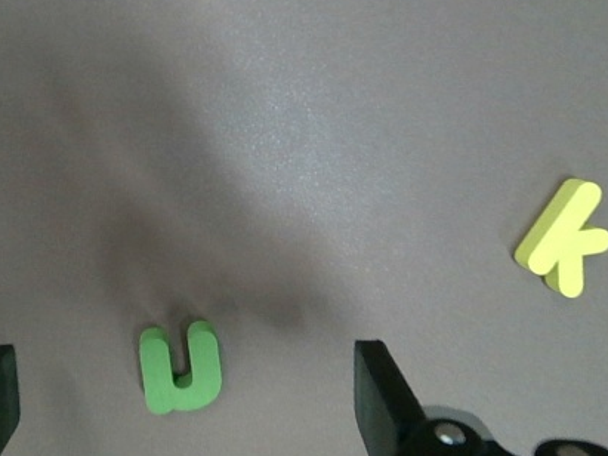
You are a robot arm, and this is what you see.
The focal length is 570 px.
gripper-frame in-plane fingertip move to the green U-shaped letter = Right by 0.1 cm, down by 1.3 cm
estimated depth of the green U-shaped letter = 16.8 cm
